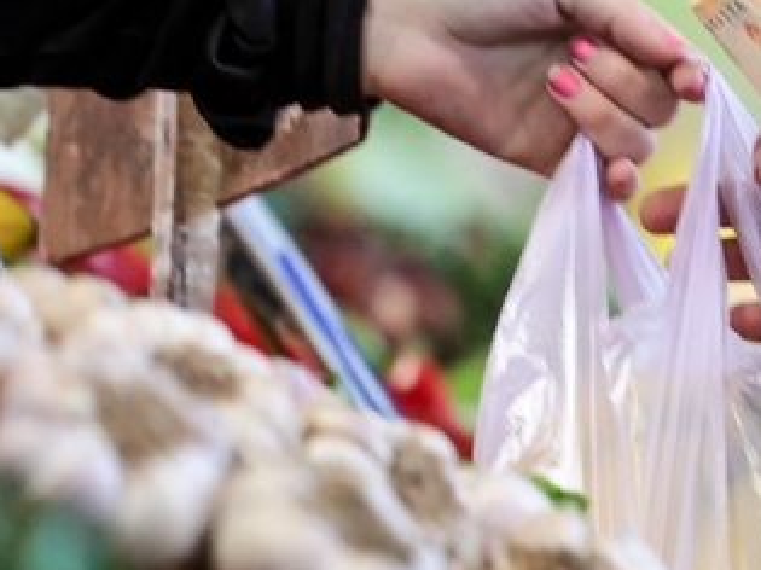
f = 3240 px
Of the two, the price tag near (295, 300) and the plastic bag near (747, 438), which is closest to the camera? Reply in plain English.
The plastic bag is in front.
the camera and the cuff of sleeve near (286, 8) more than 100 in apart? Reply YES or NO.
NO
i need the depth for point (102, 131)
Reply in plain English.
Maybe 48.7 in.
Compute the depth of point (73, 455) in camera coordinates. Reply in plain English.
Point (73, 455) sits about 27.6 in away.
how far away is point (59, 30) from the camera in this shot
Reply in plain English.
45.1 in.
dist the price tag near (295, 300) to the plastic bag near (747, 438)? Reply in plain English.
Roughly 12.5 in in a straight line.
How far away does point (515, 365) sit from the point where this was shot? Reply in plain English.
The depth is 40.4 in.
